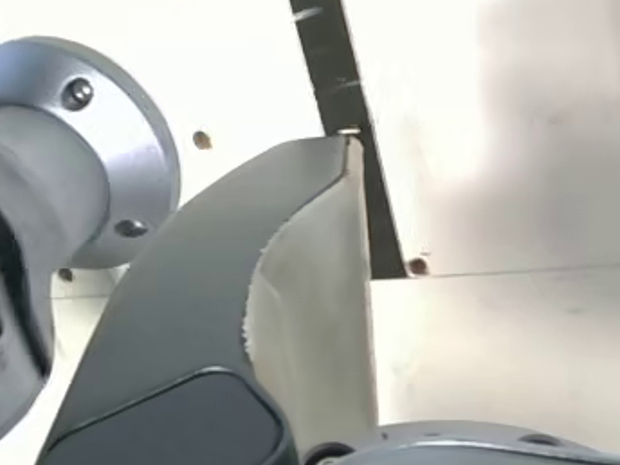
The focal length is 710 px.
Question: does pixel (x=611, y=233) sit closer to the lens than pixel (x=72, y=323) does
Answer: Yes

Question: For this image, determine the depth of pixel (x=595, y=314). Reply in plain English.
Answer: That's 284 mm.

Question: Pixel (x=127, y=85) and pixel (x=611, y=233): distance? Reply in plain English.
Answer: roughly 199 mm

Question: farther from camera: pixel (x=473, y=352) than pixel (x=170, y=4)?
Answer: Yes

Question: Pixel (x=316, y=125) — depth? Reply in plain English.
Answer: Roughly 275 mm from the viewpoint.

